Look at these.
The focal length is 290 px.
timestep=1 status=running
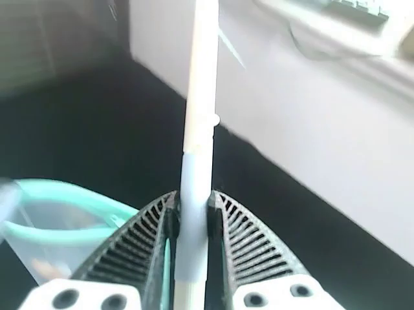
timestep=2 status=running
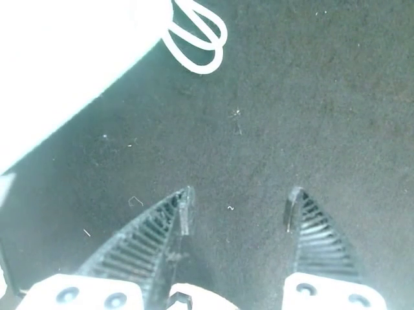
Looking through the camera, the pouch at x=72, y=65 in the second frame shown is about 23.3 cm away.
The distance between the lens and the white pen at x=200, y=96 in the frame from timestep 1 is 13.7 cm.
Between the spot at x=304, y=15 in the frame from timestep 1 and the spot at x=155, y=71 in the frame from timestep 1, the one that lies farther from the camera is the spot at x=155, y=71 in the frame from timestep 1.
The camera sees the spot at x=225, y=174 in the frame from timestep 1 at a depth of 55.1 cm.
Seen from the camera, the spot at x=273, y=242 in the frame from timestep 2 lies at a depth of 24.7 cm.
